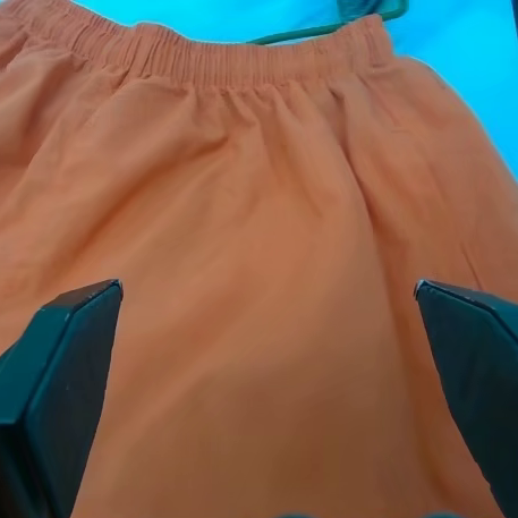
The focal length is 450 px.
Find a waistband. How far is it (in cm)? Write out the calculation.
Location: (149, 50)
Edge pixels: (43, 38), (391, 55)
Span in pixels = sqrt((391 - 43)^2 + (55 - 38)^2) = 348 px
Physical span: about 18.5 cm
Depth = focal length * physical span / span in pixels = 450 * 18.5 / 348 = 23.9 cm
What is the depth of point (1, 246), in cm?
18.9
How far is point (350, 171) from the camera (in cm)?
19.2
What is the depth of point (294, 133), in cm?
20.2
